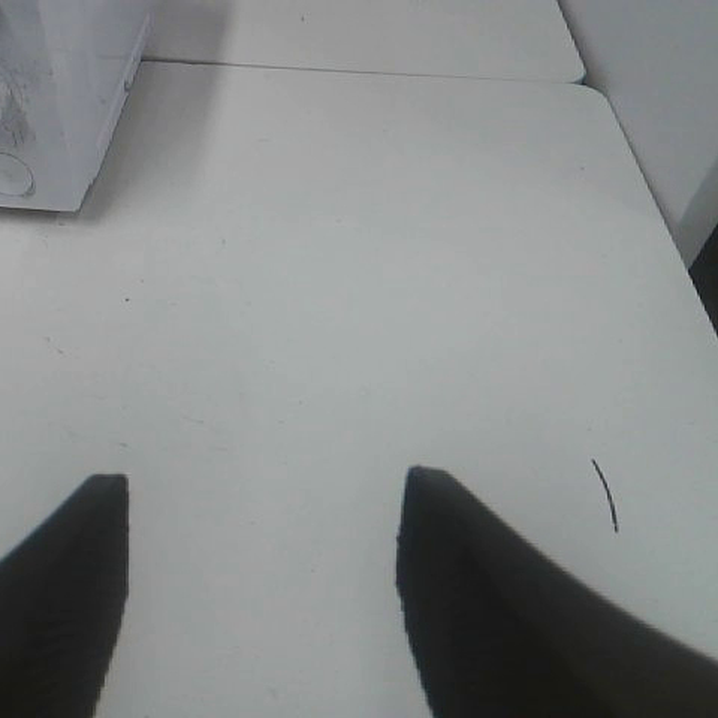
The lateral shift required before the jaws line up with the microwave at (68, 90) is 115 mm left.
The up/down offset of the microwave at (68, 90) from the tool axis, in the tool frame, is 45 mm up.
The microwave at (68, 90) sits 474 mm from the camera.
